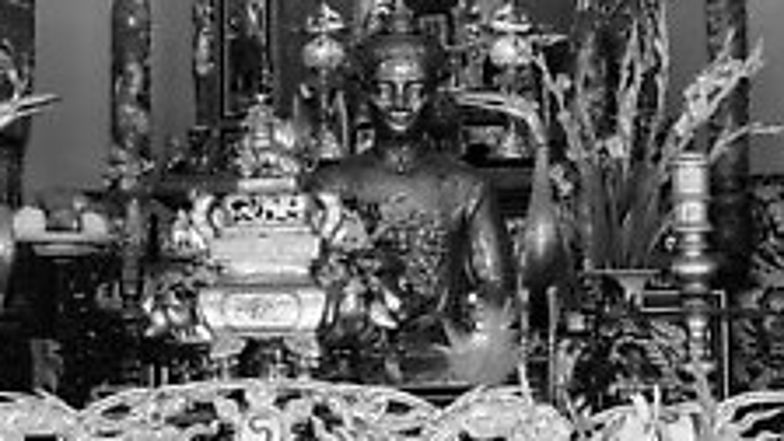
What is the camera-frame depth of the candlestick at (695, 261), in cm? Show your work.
Edge pixels: (694, 150), (692, 369)
True size across the line of sight ≈ 29.4 cm
Size in the image = √((694 − 692)² + (369 − 150)²) = 219 px
Focal length ≈ 2250 px
Distance = focal length × true size ÷ size in the image = 2250 × 29.4 ÷ 219 = 302.1 cm
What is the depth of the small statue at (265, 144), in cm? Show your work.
Edge pixels: (263, 94), (263, 182)
True size across the line of sight ≈ 12.2 cm
Size in the image = 182 − 94 = 88 px
Distance = focal length × true size ÷ size in the image = 2250 × 12.2 ÷ 88 = 311.9 cm
